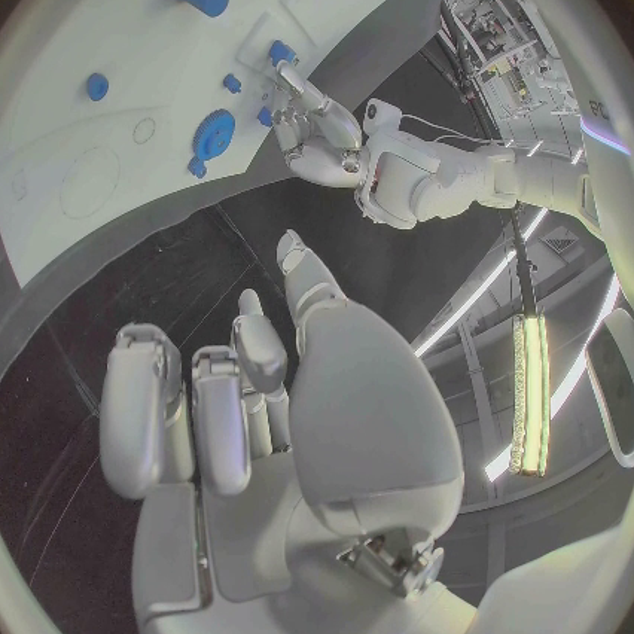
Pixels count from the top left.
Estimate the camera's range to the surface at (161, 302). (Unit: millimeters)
626 mm
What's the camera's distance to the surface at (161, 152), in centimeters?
15 cm
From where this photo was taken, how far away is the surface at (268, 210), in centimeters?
93 cm
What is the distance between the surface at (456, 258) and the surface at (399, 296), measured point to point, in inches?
18 in
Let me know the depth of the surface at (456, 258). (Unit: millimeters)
1102 mm
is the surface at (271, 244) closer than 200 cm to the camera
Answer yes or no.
yes
